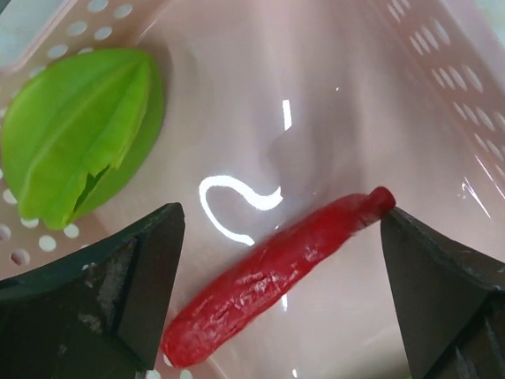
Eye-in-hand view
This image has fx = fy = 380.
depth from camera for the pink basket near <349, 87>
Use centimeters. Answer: 17.4 centimeters
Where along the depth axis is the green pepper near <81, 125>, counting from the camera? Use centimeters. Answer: 16.2 centimeters
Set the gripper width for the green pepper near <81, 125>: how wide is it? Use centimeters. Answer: 9.0 centimeters
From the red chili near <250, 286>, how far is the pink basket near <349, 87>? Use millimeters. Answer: 105 millimeters
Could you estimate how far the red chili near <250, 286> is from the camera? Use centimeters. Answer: 18.4 centimeters
